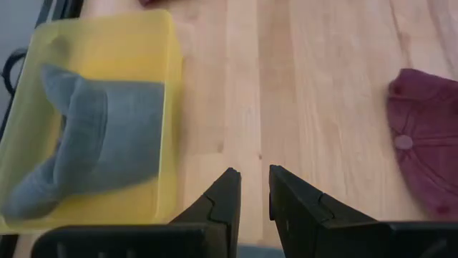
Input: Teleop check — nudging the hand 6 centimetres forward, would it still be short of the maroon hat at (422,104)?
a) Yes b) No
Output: a
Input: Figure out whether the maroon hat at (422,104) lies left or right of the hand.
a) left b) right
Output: b
